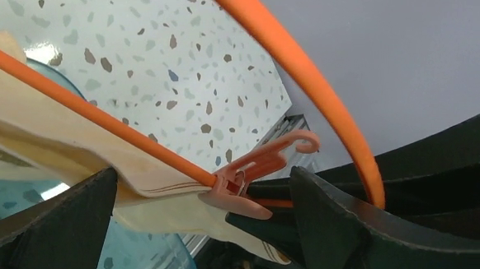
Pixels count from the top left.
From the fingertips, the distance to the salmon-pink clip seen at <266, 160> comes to 2.9 cm.
